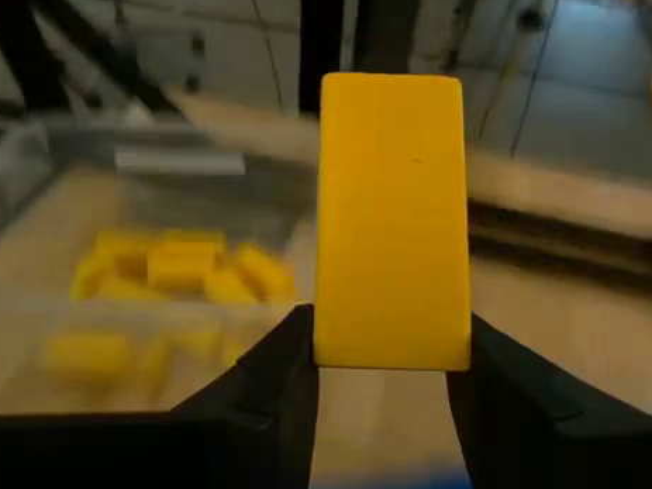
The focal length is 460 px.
Depth of the yellow block at <392, 219> from the viewer? Report lengths in millimeters. Roughly is fine. Maybe 90 millimeters.
Looking at this photo, is the spot at pixel <134, 66> or the spot at pixel <456, 268> farther from where the picture was taken? It would be the spot at pixel <134, 66>.
Depth to the spot at pixel <342, 405>, please. Report lengths in millimeters. Roughly is fine. Estimated at 376 millimeters.
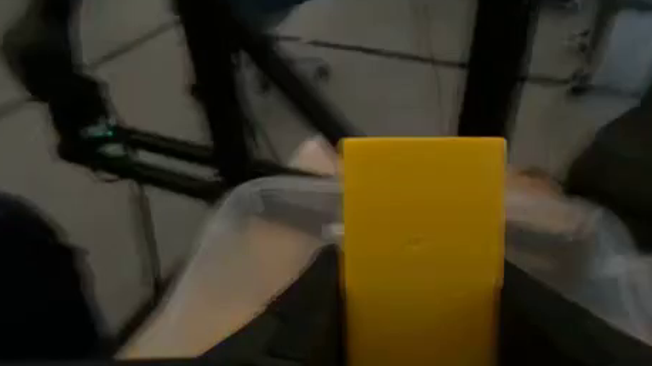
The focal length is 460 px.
Depth of the yellow block at <423, 278> from the viewer? Report lengths in millimeters. Roughly is fine. Maybe 85 millimeters.
Looking at this photo, is the spot at pixel <571, 69> or the spot at pixel <420, 315> farther from where the picture was taken? It would be the spot at pixel <571, 69>.
Depth to the spot at pixel <363, 12>, please. Report lengths in millimeters. Roughly is fine. Estimated at 2843 millimeters.
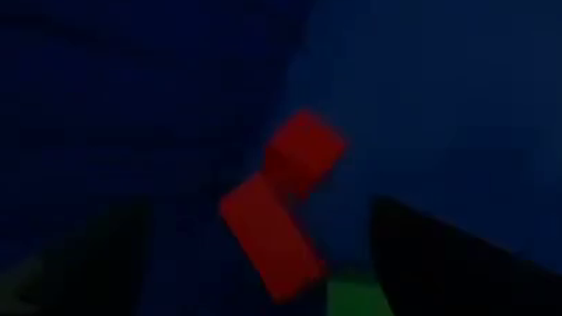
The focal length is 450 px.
Depth of the spot at pixel <485, 97> from the viewer? Report lengths in millimeters. Roughly is fine. Maybe 215 millimeters.
Depth to the spot at pixel <304, 97>, please. Report lengths in millimeters. Roughly is fine. Estimated at 244 millimeters.
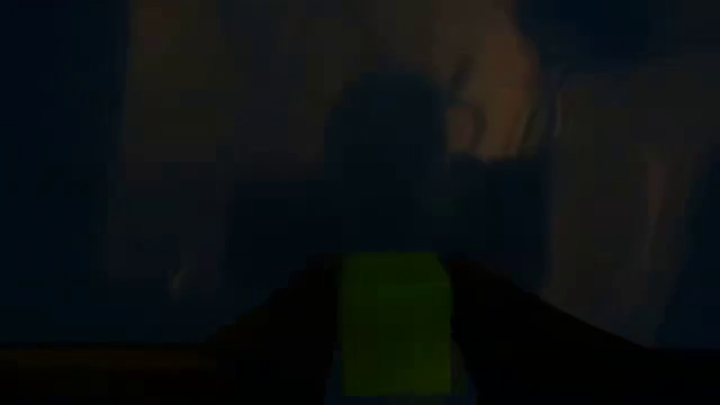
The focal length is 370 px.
Depth of the green block at <393, 315> from the viewer? Report lengths in millimeters. Roughly is fine. Maybe 87 millimeters.
Depth to the spot at pixel <458, 52>, please. Report lengths in millimeters. Roughly is fine. Estimated at 104 millimeters.
